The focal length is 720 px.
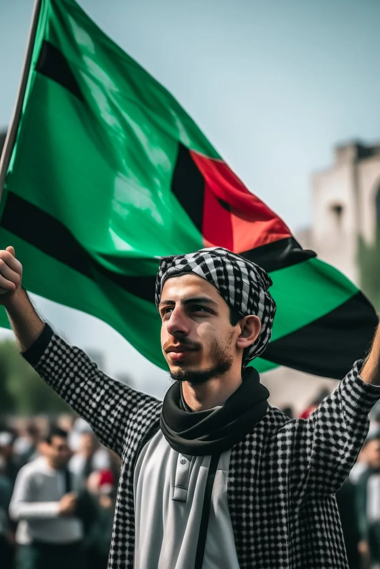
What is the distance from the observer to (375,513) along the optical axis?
714 cm

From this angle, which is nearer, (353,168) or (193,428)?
(193,428)

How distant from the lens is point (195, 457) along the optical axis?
2357 millimetres

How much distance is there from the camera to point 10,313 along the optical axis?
2693 mm

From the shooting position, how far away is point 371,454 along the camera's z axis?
7332mm

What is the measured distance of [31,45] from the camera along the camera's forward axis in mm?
3559

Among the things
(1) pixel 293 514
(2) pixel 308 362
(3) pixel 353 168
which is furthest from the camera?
(3) pixel 353 168

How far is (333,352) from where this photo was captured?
11.7 feet

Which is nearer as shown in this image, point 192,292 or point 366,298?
point 192,292

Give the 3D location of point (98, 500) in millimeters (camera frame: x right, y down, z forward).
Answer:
(-873, 2061, 6898)

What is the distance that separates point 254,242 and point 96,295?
35.4 inches

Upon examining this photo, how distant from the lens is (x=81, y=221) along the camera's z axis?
146 inches

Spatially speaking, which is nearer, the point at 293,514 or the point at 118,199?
the point at 293,514

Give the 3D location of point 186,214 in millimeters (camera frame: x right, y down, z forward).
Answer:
(-19, -389, 3986)

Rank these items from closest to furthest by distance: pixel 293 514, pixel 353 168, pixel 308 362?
pixel 293 514 < pixel 308 362 < pixel 353 168

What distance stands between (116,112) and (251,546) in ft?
8.40

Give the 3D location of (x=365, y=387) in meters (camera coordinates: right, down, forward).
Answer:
(0.54, 0.32, 2.22)

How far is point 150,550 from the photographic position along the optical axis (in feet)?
7.55

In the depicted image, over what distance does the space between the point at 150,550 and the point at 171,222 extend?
201 centimetres

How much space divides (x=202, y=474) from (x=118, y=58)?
102 inches

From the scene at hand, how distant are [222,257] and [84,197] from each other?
4.68 ft

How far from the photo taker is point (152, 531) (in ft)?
7.59

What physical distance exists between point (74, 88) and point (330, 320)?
6.02 feet
